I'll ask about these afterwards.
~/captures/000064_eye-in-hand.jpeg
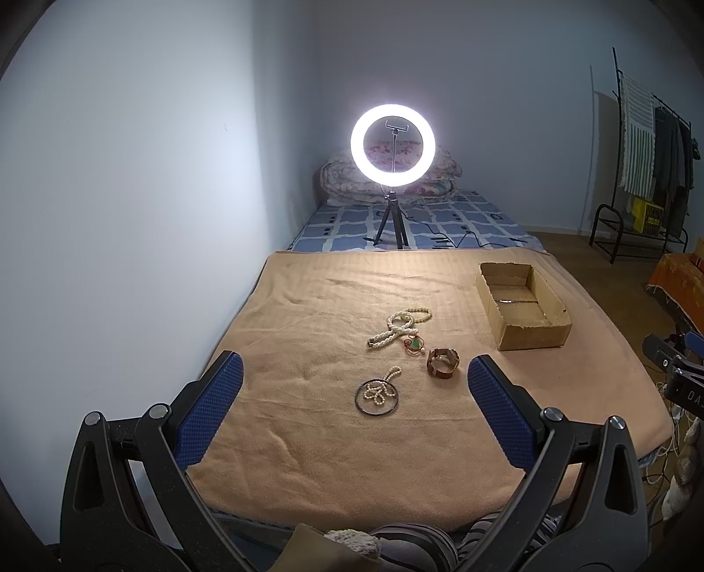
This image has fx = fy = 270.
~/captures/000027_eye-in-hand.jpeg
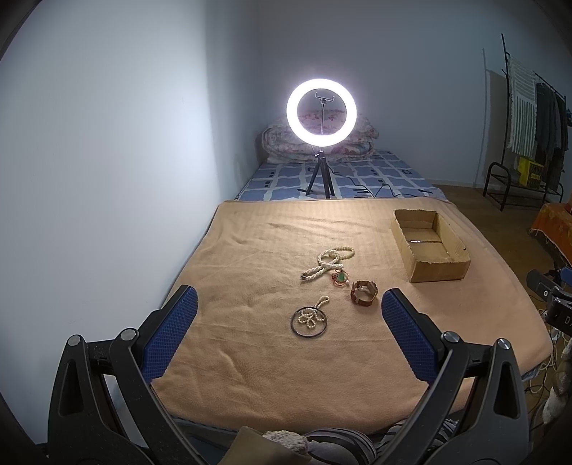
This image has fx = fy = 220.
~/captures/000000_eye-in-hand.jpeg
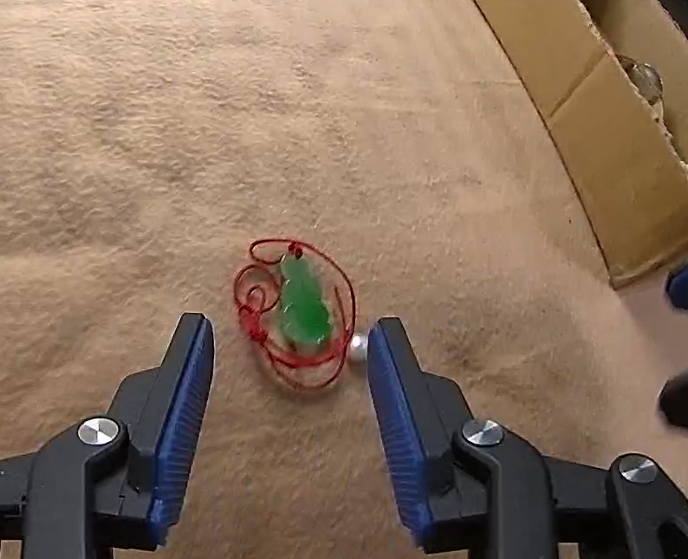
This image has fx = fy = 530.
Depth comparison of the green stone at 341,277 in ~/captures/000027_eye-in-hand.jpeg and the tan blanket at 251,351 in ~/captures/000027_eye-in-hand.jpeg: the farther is the green stone.
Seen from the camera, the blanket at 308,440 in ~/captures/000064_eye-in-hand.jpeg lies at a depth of 0.350 meters.
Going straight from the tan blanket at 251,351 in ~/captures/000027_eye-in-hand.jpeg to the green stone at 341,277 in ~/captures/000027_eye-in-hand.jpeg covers 0.262 meters.
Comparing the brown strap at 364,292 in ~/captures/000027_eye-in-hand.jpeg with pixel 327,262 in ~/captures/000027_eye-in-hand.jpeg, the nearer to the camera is the brown strap at 364,292 in ~/captures/000027_eye-in-hand.jpeg.
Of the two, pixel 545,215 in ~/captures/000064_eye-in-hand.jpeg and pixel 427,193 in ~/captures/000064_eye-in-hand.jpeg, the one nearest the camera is pixel 427,193 in ~/captures/000064_eye-in-hand.jpeg.
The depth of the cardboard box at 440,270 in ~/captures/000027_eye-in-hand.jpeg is 0.418 meters.
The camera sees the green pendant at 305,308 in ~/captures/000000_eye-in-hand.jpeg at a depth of 0.173 meters.
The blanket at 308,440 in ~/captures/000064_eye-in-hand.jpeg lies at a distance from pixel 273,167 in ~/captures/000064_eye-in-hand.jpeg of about 0.822 meters.
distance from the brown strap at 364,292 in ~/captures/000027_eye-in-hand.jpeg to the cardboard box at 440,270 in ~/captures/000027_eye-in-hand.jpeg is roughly 0.191 meters
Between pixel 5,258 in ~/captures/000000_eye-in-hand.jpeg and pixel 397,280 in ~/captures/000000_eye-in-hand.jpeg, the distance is 0.133 meters.
